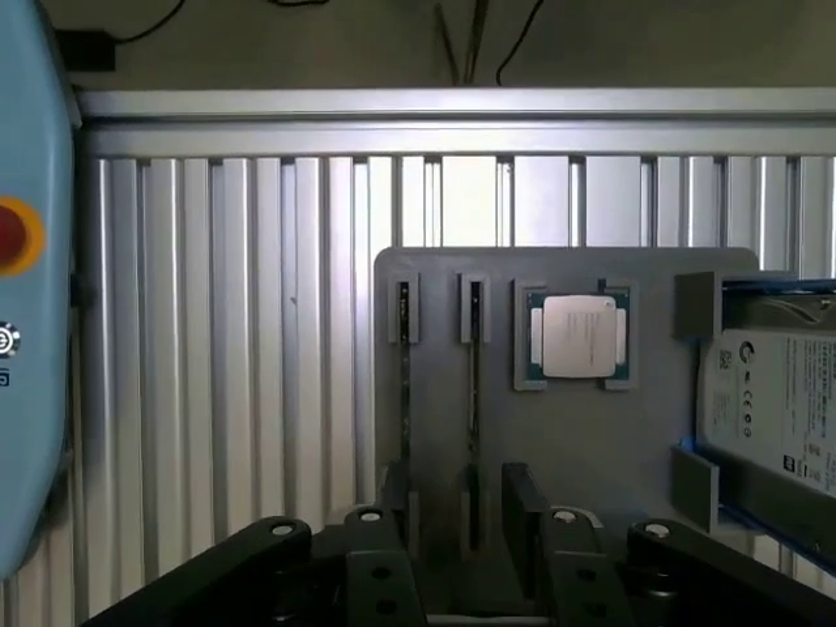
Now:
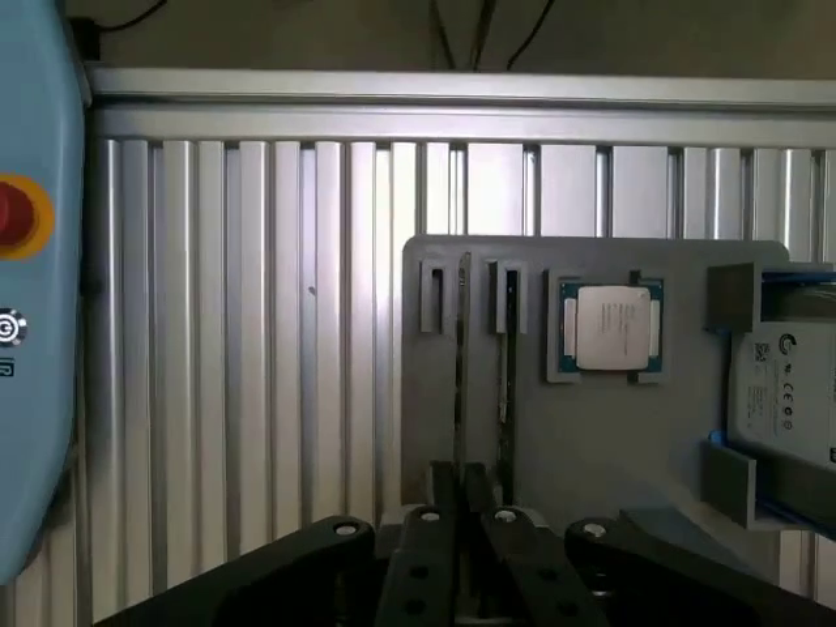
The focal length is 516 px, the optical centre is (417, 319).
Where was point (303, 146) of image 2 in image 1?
[284, 162]
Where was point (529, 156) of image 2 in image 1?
[504, 167]
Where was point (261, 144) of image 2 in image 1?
[243, 160]
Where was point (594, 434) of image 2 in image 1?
[566, 439]
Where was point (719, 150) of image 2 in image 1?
[692, 159]
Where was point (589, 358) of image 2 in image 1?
[555, 366]
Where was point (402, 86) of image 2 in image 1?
[378, 102]
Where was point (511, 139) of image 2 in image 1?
[483, 151]
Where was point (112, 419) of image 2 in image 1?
[106, 423]
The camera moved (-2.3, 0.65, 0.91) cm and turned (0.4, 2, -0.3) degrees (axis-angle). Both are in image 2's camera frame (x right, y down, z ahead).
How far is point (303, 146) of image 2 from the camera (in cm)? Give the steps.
In image 1: (284, 162)
Lens distortion: small
Without the rotation = (284, 162) rotated by (-0.4, -2, 0.3) degrees = (266, 164)
Disparity in x = 266 - 303 = -37 px
Pixels from centre = 266 - 417 = -151 px
Depth = (focal length * move right - pixels from centre * move ahead) / disparity = (516 * (-2.3) - (-151) * 0.91) / (-37) = (-1186.8 - (-137.41)) / (-37) = -1049.39 / (-37) = 28.4 cm
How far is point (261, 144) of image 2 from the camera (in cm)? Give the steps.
In image 1: (243, 160)
Lens distortion: small
Without the rotation = (243, 160) rotated by (-0.4, -2, 0.3) degrees = (224, 161)
Disparity in x = 224 - 261 = -37 px
Pixels from centre = 224 - 417 = -193 px
Depth = (focal length * move right - pixels from centre * move ahead) / disparity = (516 * (-2.3) - (-193) * 0.91) / (-37) = (-1186.8 - (-175.63)) / (-37) = -1011.17 / (-37) = 27.3 cm
